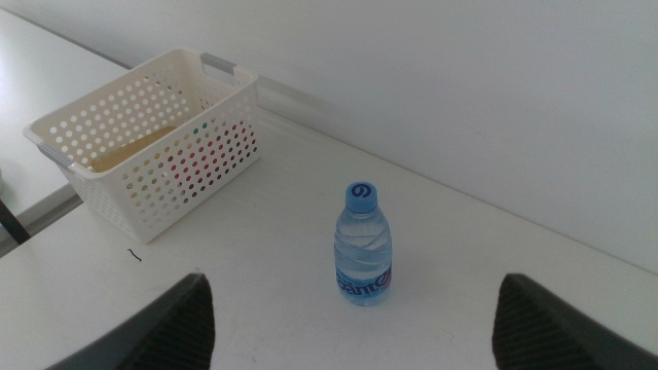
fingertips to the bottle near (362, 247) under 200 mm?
no
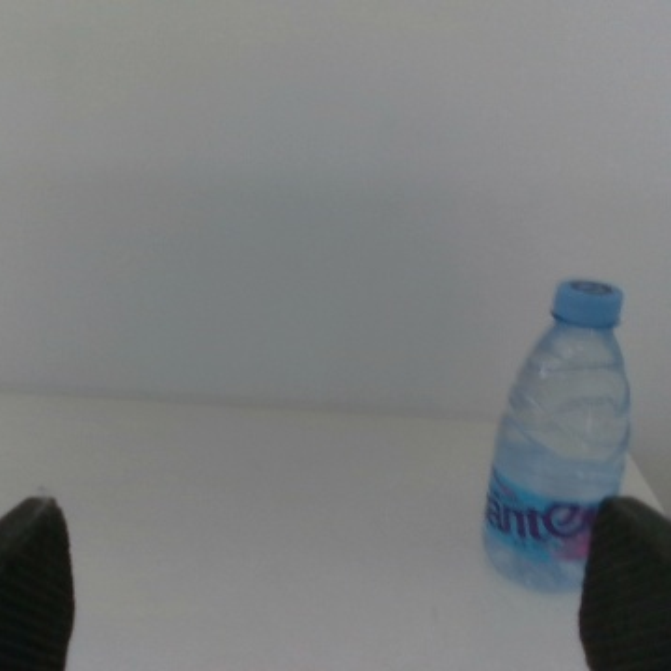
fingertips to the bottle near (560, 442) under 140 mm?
no
